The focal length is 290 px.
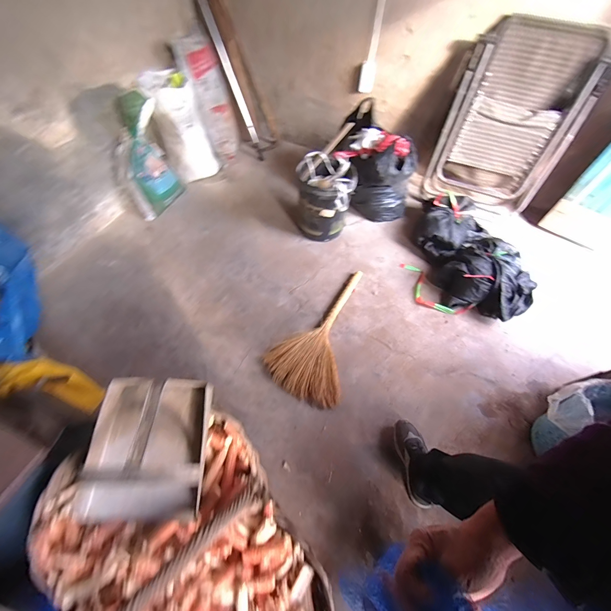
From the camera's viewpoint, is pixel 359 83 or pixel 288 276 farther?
pixel 359 83

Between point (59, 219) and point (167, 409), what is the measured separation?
4.757 ft

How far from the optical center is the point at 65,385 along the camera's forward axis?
104.8 centimetres

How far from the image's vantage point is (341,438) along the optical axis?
116.0cm

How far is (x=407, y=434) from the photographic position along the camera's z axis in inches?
43.81

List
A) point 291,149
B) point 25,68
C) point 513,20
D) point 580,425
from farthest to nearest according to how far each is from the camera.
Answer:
point 291,149, point 513,20, point 25,68, point 580,425

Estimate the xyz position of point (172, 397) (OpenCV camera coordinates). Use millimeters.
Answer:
(-345, 238, 759)

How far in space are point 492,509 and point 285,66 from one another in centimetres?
244.1

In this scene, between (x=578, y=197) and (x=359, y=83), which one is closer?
(x=578, y=197)

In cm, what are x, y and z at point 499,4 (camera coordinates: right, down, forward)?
(91.5, -142.0, 138.0)

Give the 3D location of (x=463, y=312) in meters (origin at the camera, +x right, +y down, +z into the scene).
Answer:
(0.809, 0.036, 1.494)

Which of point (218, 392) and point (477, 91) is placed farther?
point (477, 91)

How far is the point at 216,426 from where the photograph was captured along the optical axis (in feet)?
2.778

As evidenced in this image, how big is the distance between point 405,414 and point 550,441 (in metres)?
0.481

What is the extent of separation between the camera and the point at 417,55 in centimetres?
163.9

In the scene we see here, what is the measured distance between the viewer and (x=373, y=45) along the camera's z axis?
1666 mm

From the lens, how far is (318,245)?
5.705 ft

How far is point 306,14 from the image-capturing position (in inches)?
65.95

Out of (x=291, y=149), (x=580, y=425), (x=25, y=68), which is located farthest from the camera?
(x=291, y=149)

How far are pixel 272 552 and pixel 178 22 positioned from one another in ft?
8.502

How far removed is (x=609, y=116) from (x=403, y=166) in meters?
0.992

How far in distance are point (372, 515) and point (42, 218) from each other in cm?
203.1

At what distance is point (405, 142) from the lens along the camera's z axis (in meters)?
1.524
